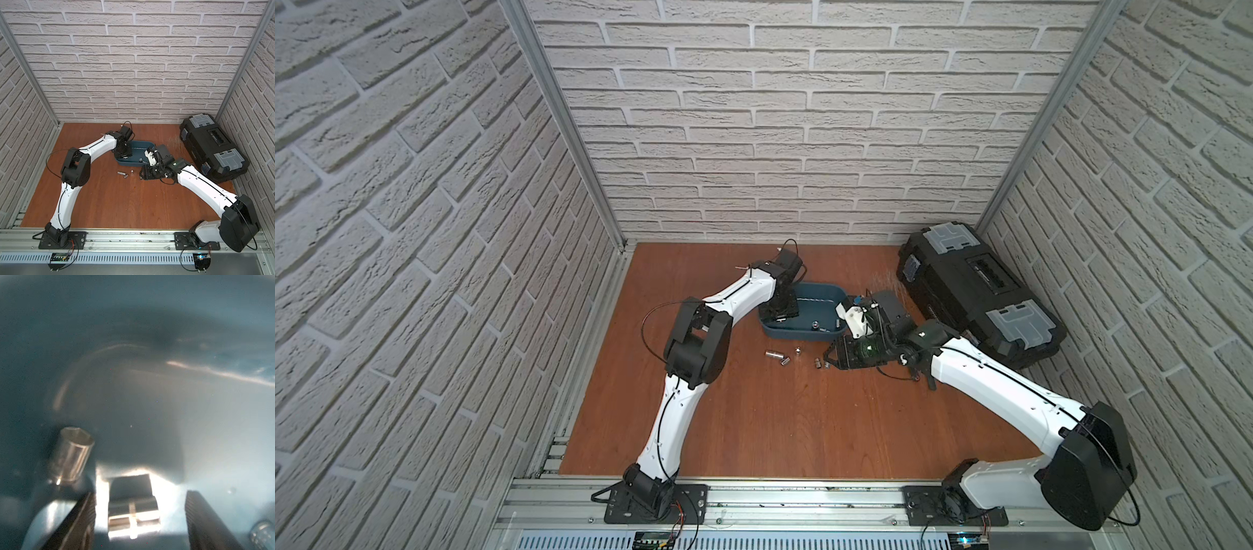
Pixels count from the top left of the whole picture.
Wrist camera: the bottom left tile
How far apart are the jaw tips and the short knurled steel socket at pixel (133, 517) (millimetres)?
13
